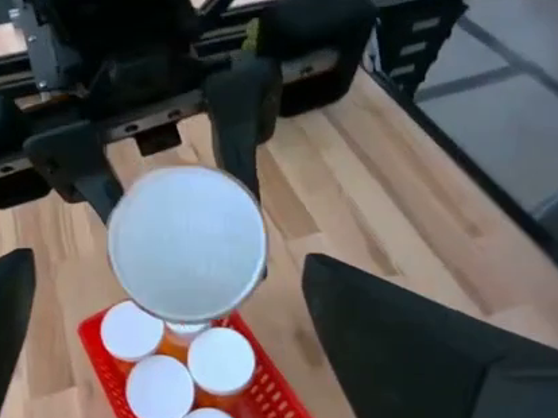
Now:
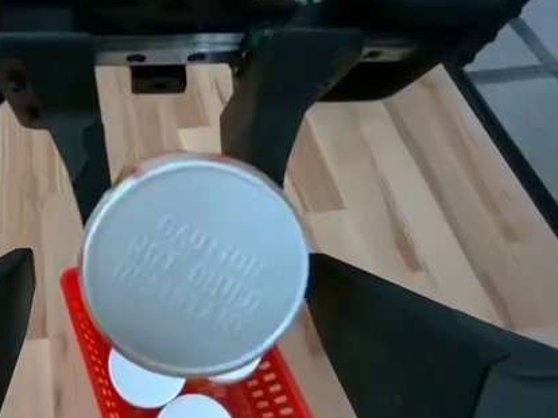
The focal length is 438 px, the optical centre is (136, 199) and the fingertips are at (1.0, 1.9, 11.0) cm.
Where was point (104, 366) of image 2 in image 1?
[123, 393]
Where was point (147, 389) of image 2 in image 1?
[162, 404]
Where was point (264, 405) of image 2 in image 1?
[269, 410]
